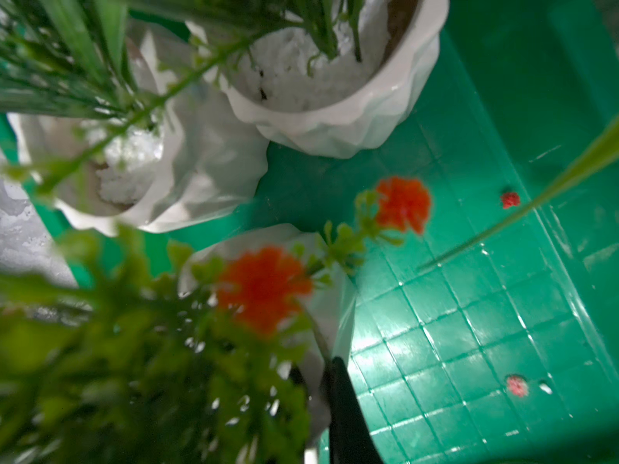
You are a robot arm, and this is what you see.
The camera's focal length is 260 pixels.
Could you check which is nearer to the camera, pixel (x=469, y=444) or pixel (x=498, y=88)?
Answer:
pixel (x=498, y=88)
What is the distance between the camera and pixel (x=520, y=75)? Give it in inches. Just the number.
Answer:
4.2
In this photo, does pixel (x=502, y=31) lie less than 3 inches from the point the shot was taken from? Reply YES or NO.
Answer:
NO
3.4 inches — is pixel (x=394, y=286) closer than that to the camera? Reply YES or NO.
Answer:
NO
Which is farther away in this picture, pixel (x=388, y=121) or pixel (x=421, y=328)?
Answer:
pixel (x=421, y=328)
Can you measure pixel (x=469, y=444) to pixel (x=502, y=31)? Give it in inches. Just the number.
Answer:
8.7
